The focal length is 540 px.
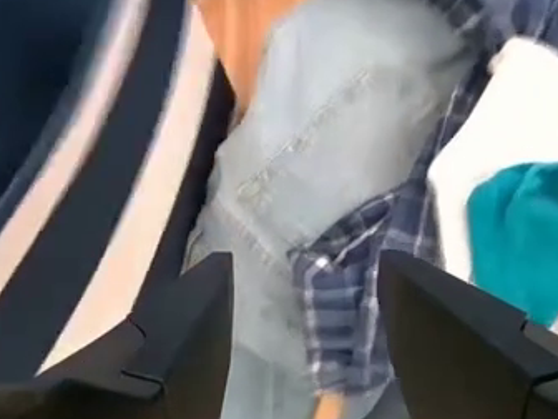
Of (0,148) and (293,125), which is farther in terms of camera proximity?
(0,148)

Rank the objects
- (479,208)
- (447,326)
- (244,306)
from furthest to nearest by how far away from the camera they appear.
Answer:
(244,306) > (479,208) > (447,326)

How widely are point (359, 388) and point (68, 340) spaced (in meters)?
0.19

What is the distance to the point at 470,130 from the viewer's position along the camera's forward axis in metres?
0.34

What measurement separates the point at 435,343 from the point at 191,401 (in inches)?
1.42

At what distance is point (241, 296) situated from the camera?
42.7 cm

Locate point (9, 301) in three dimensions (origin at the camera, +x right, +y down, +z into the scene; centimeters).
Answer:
(-14.8, 5.1, 28.7)

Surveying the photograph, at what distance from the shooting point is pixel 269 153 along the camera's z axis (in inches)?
16.35

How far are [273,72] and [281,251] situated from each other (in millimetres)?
143

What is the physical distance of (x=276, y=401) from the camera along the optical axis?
0.43m

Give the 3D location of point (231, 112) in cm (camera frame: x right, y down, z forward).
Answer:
(-4.8, -9.7, 53.1)

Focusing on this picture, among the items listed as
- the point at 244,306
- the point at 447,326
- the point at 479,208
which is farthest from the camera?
the point at 244,306

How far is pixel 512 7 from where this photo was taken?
1.221ft

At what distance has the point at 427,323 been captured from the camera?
83 millimetres

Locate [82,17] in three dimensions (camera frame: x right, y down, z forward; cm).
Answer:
(-18.6, -18.1, 48.9)

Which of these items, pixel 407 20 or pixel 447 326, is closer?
pixel 447 326

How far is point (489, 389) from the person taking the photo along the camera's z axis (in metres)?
0.07

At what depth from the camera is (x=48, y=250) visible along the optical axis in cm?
30.2

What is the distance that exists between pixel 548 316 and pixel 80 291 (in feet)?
0.96

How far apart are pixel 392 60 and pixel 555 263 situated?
0.19m

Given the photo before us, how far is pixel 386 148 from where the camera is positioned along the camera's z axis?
0.40m

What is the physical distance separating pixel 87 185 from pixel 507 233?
25.4 cm
